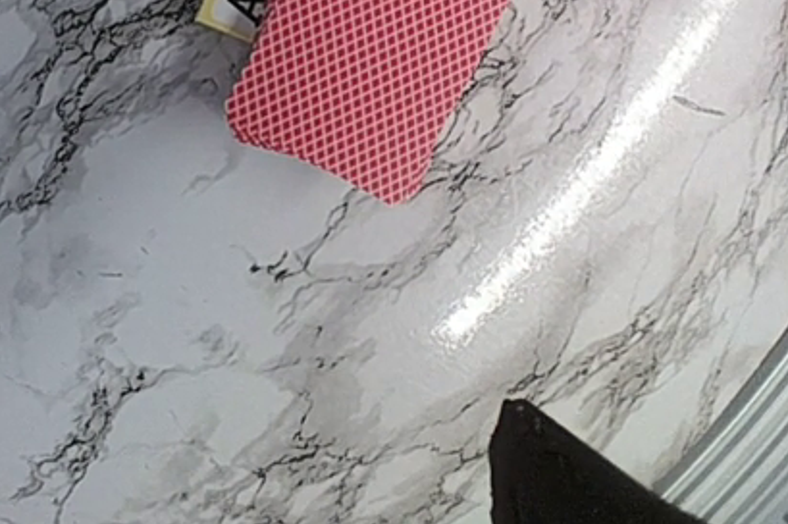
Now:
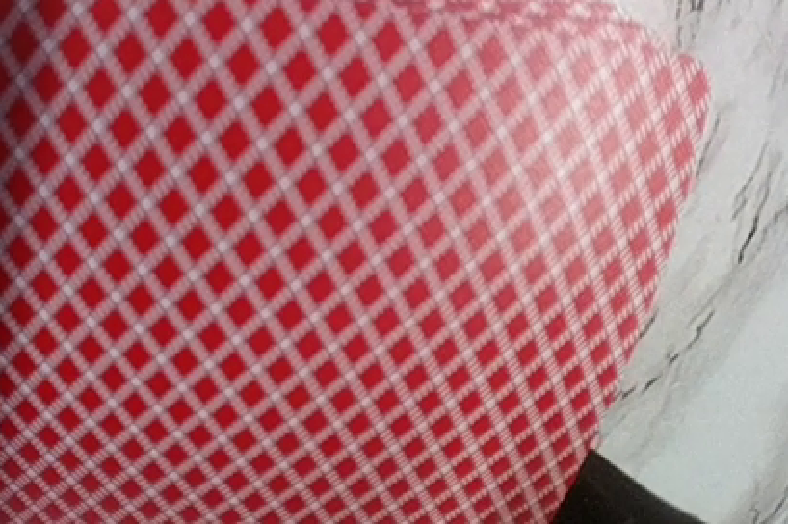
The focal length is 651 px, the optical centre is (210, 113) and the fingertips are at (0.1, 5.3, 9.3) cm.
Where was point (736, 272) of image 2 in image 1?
[547, 147]
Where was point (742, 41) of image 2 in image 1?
[571, 41]
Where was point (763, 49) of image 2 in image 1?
[581, 50]
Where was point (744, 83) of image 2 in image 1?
[568, 58]
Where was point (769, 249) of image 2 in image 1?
[566, 146]
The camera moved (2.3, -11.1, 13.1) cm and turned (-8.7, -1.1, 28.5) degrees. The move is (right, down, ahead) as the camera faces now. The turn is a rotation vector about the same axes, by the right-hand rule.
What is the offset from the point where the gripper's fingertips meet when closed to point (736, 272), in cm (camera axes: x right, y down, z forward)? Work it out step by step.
In image 1: (547, 147)
Lens distortion: too large to triangulate
Depth ~ 8.5 cm
Right of the camera ~ 9.1 cm
Down from the camera ~ 2.8 cm
Offset = (right, down, depth) - fingertips = (9.1, 2.8, 8.5) - (0.1, 5.3, 9.3) = (9.0, -2.5, -0.8) cm
Would closing now pinch that exact spot? no
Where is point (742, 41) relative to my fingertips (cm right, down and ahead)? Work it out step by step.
In image 1: (571, 41)
Lens distortion: too large to triangulate
Depth ~ 7.5 cm
Right of the camera ~ 8.0 cm
Down from the camera ~ -1.1 cm
Offset = (right, down, depth) - fingertips = (8.0, -1.1, 7.5) - (0.1, 5.3, 9.3) = (7.9, -6.4, -1.8) cm
Would closing now pinch that exact spot? no
